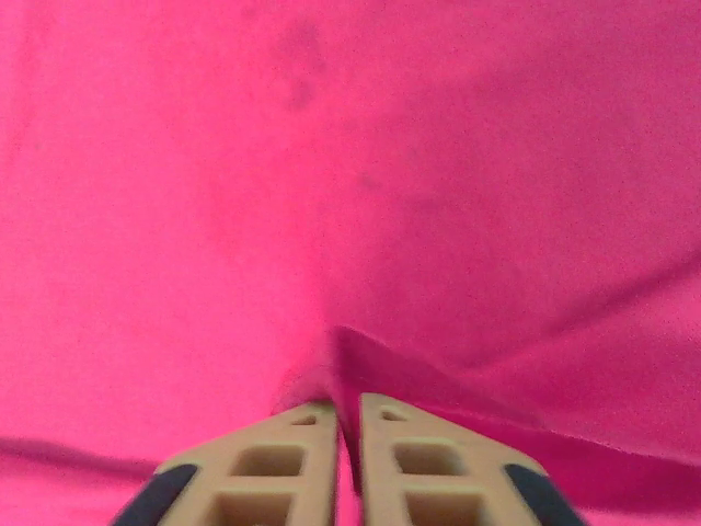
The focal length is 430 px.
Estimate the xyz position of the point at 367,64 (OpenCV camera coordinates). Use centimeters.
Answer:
(0.6, -5.6, 12.2)

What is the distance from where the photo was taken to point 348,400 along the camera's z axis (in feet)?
0.443

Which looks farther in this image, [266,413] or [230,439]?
[266,413]

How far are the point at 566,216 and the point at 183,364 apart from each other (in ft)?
0.440

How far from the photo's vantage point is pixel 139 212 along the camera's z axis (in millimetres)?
146

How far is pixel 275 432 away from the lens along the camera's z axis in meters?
0.075

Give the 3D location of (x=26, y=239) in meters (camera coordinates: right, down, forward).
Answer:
(-0.119, -0.008, 0.158)

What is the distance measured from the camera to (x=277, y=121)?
0.131 meters

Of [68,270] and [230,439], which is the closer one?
[230,439]

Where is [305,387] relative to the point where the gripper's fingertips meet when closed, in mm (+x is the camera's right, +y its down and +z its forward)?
(-15, 8, 47)

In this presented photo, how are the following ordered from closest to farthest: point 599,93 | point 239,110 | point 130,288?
1. point 599,93
2. point 239,110
3. point 130,288

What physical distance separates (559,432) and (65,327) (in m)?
0.176

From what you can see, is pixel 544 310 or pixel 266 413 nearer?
pixel 544 310

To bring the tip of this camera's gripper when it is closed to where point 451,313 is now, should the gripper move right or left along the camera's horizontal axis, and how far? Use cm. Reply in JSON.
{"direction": "right", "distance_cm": 3.0}

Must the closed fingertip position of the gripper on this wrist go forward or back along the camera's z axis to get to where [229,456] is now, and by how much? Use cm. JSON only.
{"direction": "back", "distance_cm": 2.7}

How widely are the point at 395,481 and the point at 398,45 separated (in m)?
0.109

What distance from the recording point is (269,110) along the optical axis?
13.0cm

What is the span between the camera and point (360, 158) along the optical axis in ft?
0.417

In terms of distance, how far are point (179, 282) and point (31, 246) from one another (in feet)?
0.200

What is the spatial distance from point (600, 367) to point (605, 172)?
55 millimetres

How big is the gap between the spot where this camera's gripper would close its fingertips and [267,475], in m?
0.025

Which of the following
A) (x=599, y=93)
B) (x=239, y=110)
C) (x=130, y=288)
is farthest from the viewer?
(x=130, y=288)

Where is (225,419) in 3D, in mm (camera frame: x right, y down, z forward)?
(-44, 57, 155)

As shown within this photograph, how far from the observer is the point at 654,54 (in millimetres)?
108

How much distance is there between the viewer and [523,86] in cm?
11.5

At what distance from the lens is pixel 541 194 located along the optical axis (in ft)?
0.389

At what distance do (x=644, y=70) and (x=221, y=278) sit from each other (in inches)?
5.30
